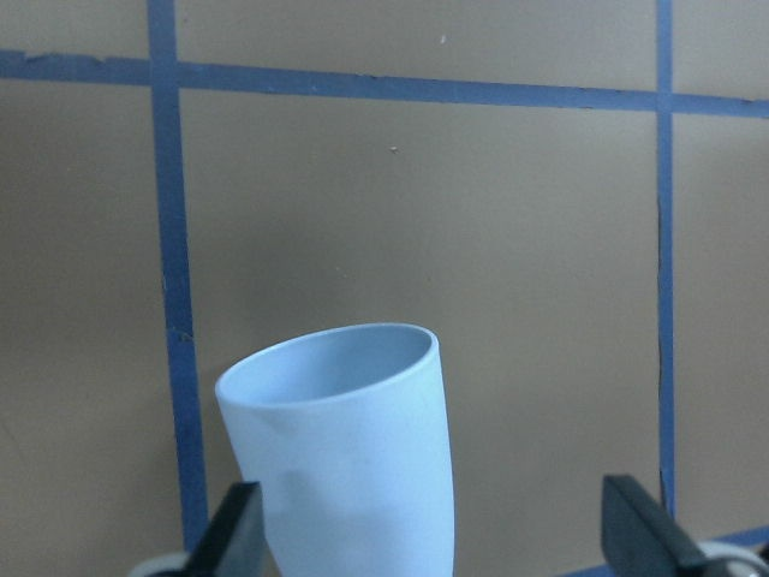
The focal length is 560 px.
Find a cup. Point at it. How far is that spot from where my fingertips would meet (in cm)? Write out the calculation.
Where the fingertips would meet: pixel (428, 491), depth ≈ 16.0 cm
Cup: pixel (334, 414), depth ≈ 15.9 cm
Ahead = object depth - fingertip depth = 15.9 - 16.0 = -0.1 cm
Right of the fingertips ≈ -2.7 cm
Down from the fingertips ≈ -2.3 cm
Total distance = sqrt(ahead^2 + right^2 + down^2) = sqrt((-0.1)^2 + (-2.7)^2 + (-2.3)^2) = 3.5 cm
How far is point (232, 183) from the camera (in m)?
0.219
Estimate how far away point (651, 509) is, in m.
0.124
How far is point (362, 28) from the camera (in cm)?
23.1
